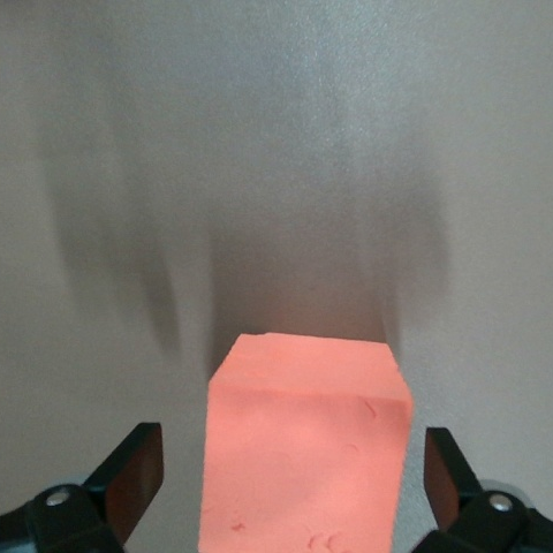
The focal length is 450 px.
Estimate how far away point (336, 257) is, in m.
0.19
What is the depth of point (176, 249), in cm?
18.7
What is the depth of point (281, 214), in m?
0.18
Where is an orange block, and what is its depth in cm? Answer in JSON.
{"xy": [302, 456], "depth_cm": 13.6}
